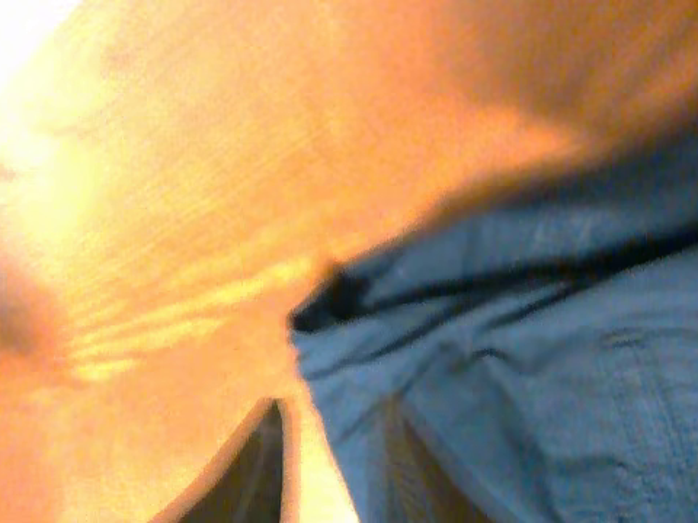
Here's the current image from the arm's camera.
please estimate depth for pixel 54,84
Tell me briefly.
Pixel 54,84 sits 42.7 centimetres from the camera.

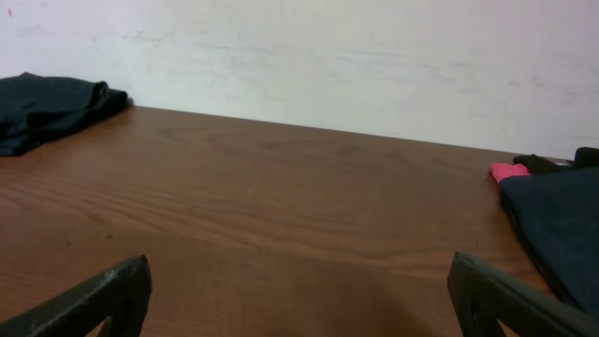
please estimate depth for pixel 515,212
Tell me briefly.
Pixel 515,212 sits 37.6 centimetres from the camera.

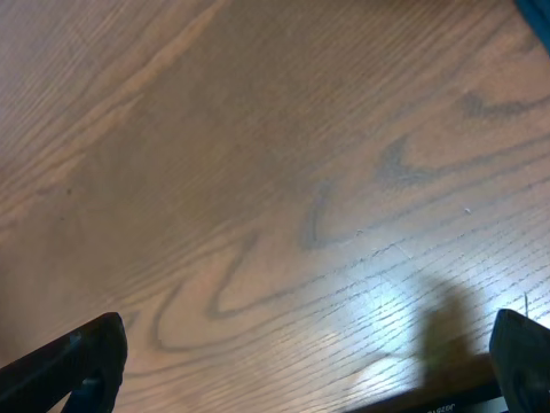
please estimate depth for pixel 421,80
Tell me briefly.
Pixel 421,80 sits 27.4 centimetres from the camera.

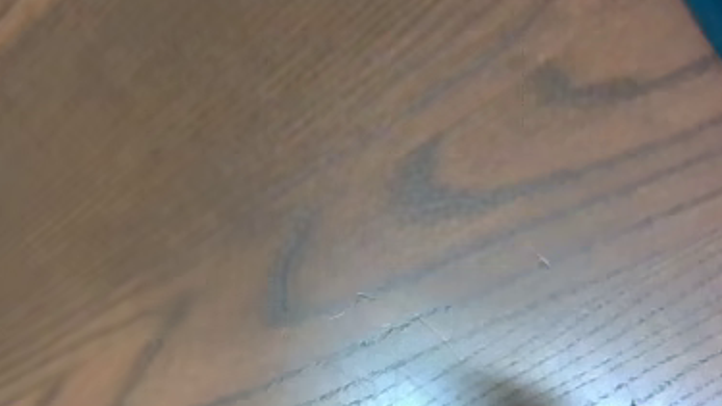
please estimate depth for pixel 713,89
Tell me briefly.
Pixel 713,89 sits 28.1 centimetres from the camera.

